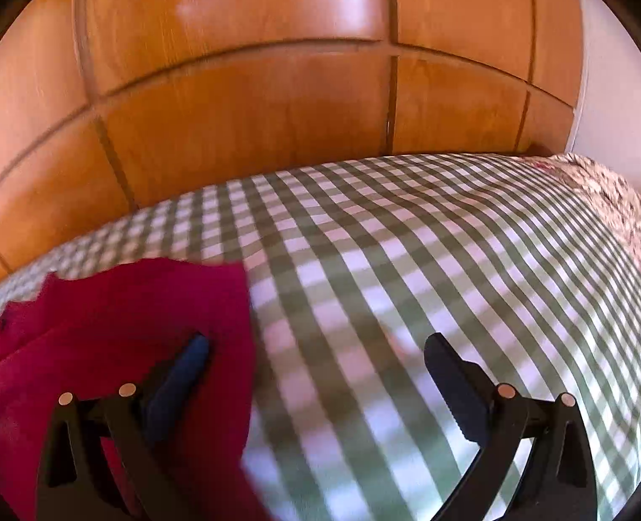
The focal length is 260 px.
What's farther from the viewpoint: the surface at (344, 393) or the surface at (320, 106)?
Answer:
The surface at (320, 106) is the farther one.
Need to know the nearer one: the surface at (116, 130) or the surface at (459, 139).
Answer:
the surface at (116, 130)
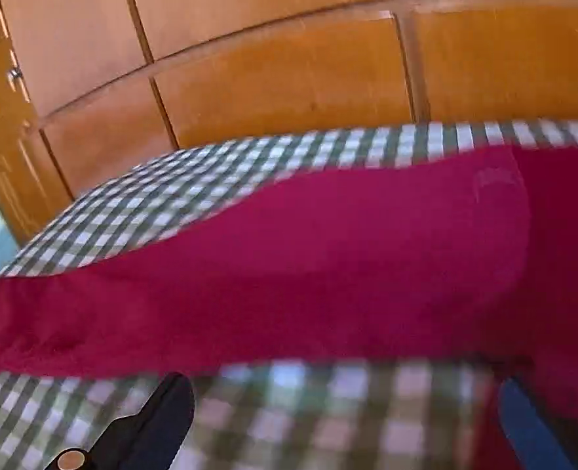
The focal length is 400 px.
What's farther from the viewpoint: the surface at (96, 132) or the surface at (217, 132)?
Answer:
The surface at (96, 132) is the farther one.
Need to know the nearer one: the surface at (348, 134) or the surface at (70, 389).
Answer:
the surface at (70, 389)
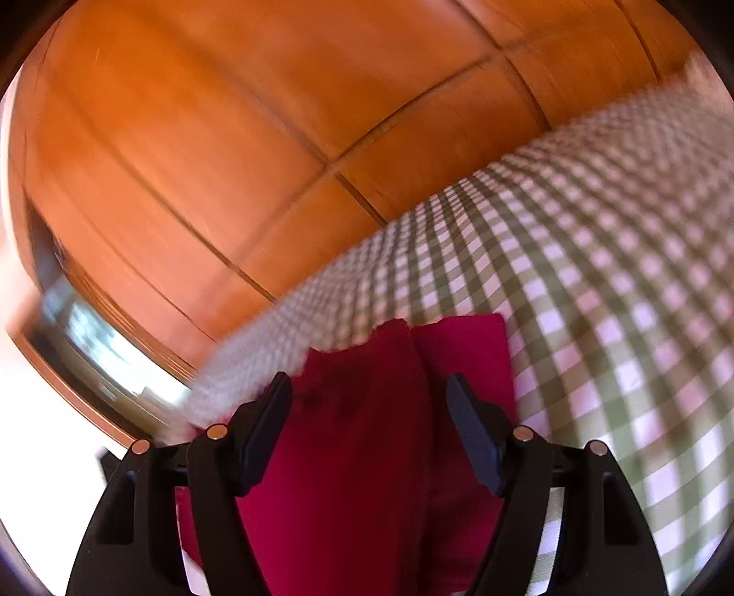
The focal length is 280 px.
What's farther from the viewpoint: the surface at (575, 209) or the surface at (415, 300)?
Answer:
The surface at (415, 300) is the farther one.
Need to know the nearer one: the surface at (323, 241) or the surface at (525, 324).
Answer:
the surface at (525, 324)
